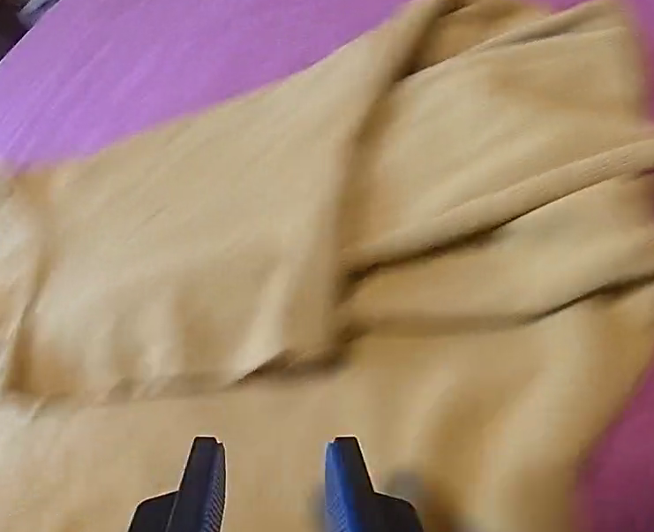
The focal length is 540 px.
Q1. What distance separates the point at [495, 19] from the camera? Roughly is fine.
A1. ~0.21 m.

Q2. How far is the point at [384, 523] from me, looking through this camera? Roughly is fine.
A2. ~0.08 m.

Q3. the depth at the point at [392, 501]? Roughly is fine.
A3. ~0.09 m.

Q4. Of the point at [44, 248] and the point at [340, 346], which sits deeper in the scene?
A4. The point at [44, 248].

